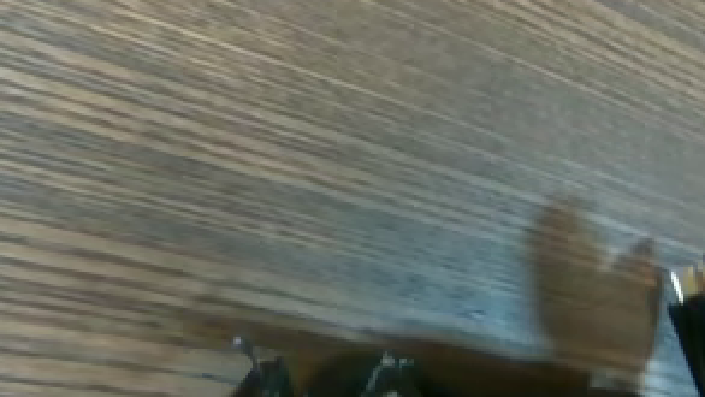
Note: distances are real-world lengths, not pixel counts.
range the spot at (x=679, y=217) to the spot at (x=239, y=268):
9.7 cm
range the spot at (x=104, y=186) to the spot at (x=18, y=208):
1.2 cm
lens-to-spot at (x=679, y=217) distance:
16.6 cm
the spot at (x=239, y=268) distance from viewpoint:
12.2 cm
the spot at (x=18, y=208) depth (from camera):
10.8 cm
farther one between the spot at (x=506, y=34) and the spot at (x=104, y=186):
the spot at (x=506, y=34)
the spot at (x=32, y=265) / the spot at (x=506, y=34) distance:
9.2 cm
